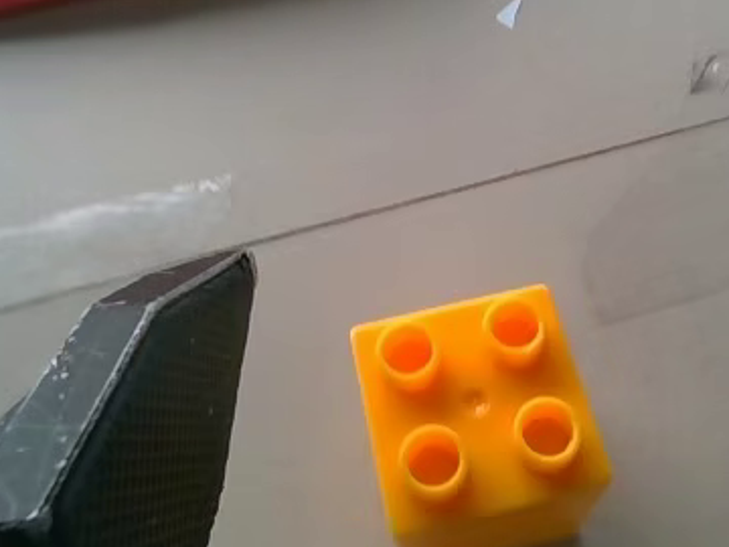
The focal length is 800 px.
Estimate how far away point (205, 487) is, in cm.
8.1
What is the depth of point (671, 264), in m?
0.18
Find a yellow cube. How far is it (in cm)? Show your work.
Location: (476, 426)
Edges: (374, 455), (588, 402)
Size in pixels = sqrt((588 - 374)^2 + (455 - 402)^2) = 220 px
True size: about 3.2 cm
Distance from the camera = focal length * true size / size in pixels = 800 * 3.2 / 220 = 11.6 cm
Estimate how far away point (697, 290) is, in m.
0.17
